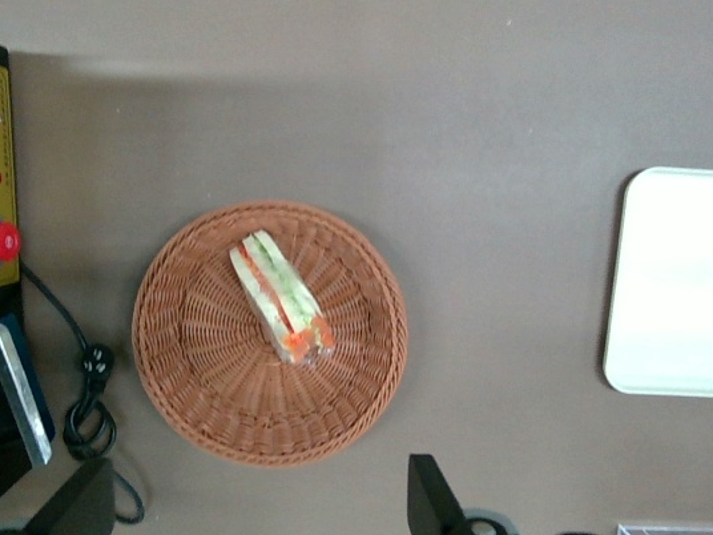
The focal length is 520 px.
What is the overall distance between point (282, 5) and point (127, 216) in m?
0.29

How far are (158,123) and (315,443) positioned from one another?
0.40 m

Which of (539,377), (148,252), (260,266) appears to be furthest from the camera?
(539,377)

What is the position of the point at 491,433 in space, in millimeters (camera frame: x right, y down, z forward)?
(163, 200, 633)

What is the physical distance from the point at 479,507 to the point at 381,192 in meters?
0.40

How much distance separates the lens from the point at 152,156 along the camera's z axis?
0.57 metres

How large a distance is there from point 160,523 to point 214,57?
1.832 ft

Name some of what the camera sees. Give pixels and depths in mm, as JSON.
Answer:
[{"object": "wicker basket", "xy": [192, 387], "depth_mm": 581}]

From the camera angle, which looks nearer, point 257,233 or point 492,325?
point 257,233

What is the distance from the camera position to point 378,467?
24.80 inches

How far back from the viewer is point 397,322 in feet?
1.84

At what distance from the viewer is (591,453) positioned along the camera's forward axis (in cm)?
64.1

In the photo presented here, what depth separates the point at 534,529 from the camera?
649mm

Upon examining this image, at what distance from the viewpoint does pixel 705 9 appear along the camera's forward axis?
0.59 metres

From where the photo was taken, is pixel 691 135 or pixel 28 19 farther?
pixel 691 135

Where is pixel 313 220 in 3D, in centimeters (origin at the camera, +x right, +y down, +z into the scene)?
(-4.7, -5.1, 55.2)

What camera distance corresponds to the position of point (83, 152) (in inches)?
22.45

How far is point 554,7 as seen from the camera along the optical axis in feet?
1.90
